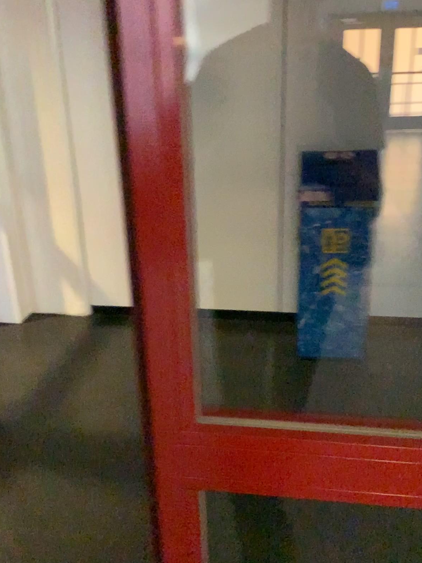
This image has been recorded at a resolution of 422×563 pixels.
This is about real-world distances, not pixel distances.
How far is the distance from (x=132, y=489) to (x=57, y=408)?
0.73 m

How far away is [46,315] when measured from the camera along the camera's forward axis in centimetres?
381

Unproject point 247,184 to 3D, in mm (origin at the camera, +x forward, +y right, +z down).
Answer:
(1560, 99, -265)

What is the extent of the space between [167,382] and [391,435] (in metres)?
0.28

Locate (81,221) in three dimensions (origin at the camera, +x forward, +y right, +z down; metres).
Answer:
(3.58, -0.81, -0.37)

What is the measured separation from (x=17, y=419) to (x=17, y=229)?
1392 mm

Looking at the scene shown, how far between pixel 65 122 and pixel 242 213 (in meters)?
2.17

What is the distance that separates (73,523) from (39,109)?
92.5 inches

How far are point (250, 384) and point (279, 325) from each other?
639mm

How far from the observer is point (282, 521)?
6.65 feet

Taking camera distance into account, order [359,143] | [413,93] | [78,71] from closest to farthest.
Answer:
[359,143] < [413,93] < [78,71]

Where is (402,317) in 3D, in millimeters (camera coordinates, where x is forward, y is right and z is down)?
(3446, 1151, 219)

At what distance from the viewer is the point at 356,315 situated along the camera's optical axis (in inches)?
118

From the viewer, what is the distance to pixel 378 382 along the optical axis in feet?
9.52

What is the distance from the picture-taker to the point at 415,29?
2909mm

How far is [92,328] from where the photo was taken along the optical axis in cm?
358

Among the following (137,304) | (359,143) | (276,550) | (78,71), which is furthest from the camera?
(78,71)

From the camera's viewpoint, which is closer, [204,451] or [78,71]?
[204,451]

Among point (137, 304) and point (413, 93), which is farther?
point (413, 93)

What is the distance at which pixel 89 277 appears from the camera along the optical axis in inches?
145

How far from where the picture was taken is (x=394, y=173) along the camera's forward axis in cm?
317

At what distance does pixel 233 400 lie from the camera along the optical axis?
9.05ft

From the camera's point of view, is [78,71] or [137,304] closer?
[137,304]
